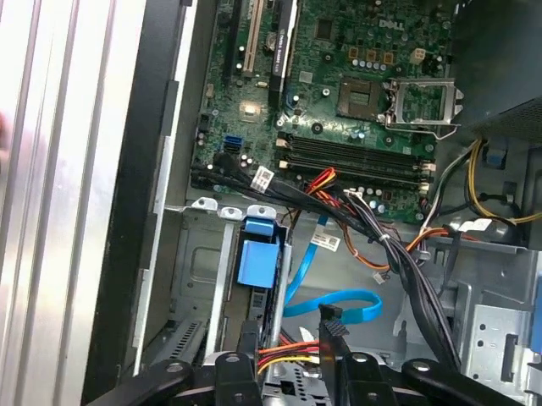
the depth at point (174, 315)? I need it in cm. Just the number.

34.9

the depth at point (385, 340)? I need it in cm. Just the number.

35.9

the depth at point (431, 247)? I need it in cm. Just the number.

32.3

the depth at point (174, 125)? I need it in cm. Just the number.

19.1

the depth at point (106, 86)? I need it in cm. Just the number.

35.8

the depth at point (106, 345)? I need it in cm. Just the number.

18.1

